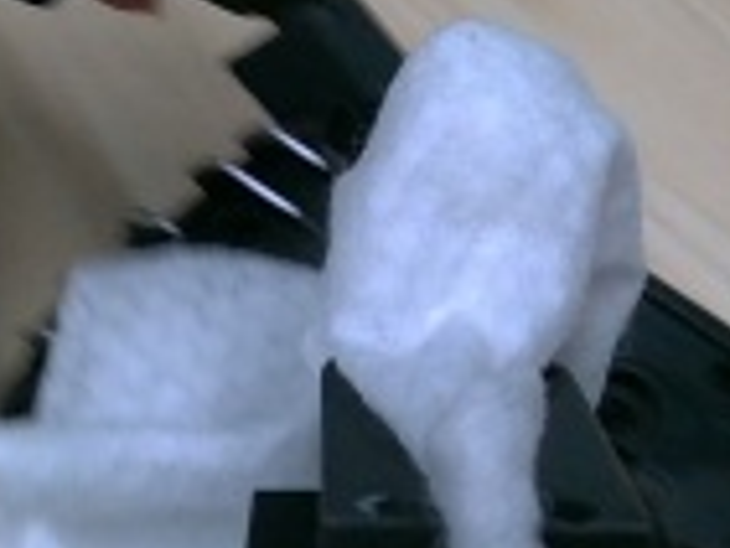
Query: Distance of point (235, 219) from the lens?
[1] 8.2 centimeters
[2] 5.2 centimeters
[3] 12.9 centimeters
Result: 3
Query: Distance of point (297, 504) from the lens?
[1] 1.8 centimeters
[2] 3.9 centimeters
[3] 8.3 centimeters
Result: 3
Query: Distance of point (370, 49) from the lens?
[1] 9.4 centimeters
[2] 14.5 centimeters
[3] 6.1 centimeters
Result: 2
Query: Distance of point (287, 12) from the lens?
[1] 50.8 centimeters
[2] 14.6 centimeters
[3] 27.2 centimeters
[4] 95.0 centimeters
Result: 2
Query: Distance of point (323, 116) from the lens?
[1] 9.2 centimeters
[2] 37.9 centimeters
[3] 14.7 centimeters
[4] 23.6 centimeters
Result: 3
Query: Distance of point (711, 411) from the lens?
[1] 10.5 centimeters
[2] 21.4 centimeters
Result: 1
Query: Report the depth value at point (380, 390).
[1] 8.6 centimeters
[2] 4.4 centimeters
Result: 1
